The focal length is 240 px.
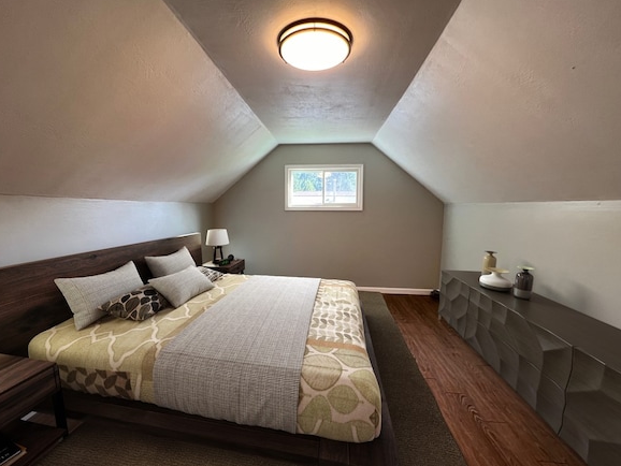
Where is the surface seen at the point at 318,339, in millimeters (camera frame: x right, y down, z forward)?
(47, 704, 1617)

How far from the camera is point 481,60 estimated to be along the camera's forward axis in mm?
1407

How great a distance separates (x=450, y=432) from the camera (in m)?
1.59

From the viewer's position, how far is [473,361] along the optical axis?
7.53ft

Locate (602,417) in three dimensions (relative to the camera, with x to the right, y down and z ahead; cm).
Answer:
(140, 88, 122)

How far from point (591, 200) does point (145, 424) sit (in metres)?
3.15

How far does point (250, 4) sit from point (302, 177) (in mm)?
2970

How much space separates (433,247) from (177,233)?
12.7ft

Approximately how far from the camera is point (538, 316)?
1730 millimetres

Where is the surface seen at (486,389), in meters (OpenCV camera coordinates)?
(1.37, 1.22, 1.96)

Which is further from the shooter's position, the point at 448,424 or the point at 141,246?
the point at 141,246

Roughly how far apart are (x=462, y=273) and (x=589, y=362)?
63.3 inches

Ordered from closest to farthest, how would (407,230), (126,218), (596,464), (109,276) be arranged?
(596,464)
(109,276)
(126,218)
(407,230)

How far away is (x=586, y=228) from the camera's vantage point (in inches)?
68.7

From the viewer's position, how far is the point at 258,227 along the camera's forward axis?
13.9 ft

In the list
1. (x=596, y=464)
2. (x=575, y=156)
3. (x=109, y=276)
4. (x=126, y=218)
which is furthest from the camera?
(x=126, y=218)

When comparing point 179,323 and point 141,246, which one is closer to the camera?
point 179,323

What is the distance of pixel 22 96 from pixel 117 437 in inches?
76.2

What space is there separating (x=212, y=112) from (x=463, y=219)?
328cm

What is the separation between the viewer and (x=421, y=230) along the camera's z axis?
3982 mm

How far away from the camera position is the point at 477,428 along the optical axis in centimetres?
162

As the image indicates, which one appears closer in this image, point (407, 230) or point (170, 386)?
point (170, 386)

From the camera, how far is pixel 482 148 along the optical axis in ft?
6.71
